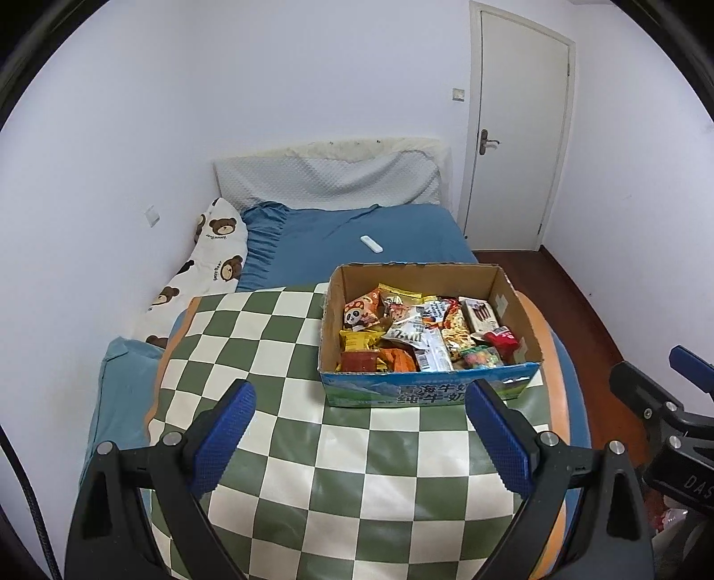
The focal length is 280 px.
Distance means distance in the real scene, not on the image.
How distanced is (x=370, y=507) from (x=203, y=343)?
1.517ft

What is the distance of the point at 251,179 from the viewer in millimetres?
1565

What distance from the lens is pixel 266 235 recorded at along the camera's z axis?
147.7cm

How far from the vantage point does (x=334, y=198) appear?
168.2cm

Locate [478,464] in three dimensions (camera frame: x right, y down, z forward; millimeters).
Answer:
(186, 249, 332)

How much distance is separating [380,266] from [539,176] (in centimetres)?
205.5

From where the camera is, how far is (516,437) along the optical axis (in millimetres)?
69

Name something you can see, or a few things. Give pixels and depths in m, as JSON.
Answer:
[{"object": "green-and-white checkered cloth", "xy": [277, 339], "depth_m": 0.526}, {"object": "bear-print pillow", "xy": [210, 263], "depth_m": 1.205}, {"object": "white headboard cover", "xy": [330, 179], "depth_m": 1.608}, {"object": "white remote", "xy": [371, 243], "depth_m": 1.408}, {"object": "open cardboard box", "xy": [333, 308], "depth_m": 0.489}]

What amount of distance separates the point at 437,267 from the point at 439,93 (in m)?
1.51

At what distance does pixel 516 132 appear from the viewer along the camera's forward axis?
1453 millimetres

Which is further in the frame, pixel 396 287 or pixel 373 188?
pixel 373 188

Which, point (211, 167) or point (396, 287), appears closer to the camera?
point (396, 287)

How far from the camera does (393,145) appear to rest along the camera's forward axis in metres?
1.52

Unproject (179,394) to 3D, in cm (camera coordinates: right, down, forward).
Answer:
(-35.0, 18.6, 44.0)

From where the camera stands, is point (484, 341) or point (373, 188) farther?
point (373, 188)

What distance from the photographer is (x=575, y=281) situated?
5.714ft

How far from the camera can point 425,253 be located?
134.0 cm

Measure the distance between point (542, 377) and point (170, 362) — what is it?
0.77 meters
